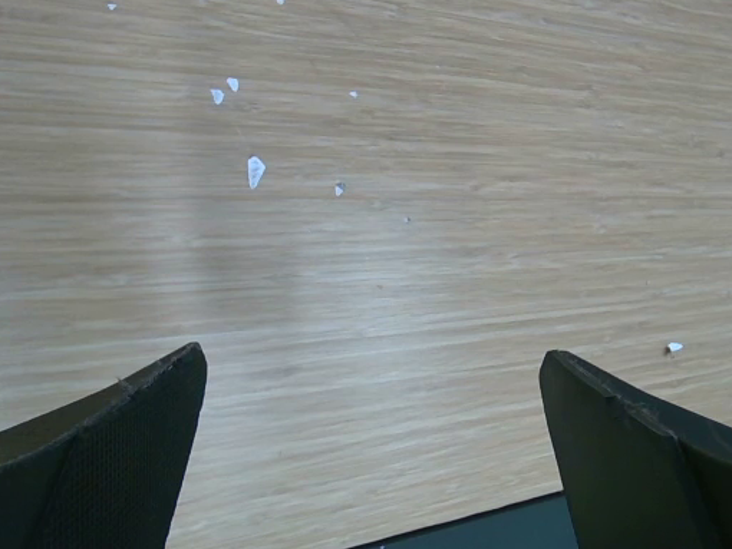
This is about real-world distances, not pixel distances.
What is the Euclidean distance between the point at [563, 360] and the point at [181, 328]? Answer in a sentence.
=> Going straight from the point at [563, 360] to the point at [181, 328] covers 8 in.
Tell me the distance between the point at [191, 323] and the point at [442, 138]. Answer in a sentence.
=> The real-world distance between the point at [191, 323] and the point at [442, 138] is approximately 7 in.
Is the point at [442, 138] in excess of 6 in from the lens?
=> Yes
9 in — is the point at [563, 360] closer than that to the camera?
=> Yes
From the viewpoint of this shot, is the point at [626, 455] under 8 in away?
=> Yes
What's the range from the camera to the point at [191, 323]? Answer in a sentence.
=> By my estimate, the point at [191, 323] is 11 in from the camera.
